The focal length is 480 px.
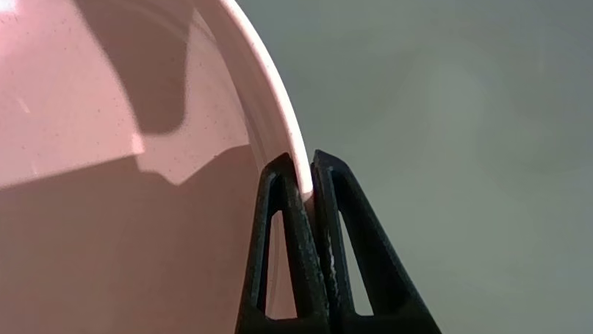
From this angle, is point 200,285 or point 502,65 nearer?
point 200,285

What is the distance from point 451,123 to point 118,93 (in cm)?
21.8

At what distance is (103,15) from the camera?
166 millimetres

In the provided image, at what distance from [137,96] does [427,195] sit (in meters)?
0.23

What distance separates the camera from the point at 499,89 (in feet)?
0.94

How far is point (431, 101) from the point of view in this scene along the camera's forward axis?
0.32 m

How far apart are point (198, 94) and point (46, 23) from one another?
0.207 ft

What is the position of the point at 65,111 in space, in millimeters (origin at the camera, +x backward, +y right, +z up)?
(-175, -86, 20)

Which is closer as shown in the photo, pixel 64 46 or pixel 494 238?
pixel 64 46

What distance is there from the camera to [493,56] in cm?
28.5

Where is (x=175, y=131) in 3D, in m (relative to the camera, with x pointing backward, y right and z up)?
(-0.167, -0.042, 0.012)

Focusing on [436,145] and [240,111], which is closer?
[240,111]

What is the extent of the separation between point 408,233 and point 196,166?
0.23 metres

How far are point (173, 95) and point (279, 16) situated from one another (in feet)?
0.85

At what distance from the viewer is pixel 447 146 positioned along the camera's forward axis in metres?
0.32

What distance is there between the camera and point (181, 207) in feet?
0.55

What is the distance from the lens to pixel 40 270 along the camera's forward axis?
0.579 ft

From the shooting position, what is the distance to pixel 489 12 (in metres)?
0.28

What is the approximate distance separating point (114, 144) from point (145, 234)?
0.04 meters

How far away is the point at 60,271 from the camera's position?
176 mm

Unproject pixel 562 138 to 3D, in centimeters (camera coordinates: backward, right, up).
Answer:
(-26.9, 14.5, 1.5)
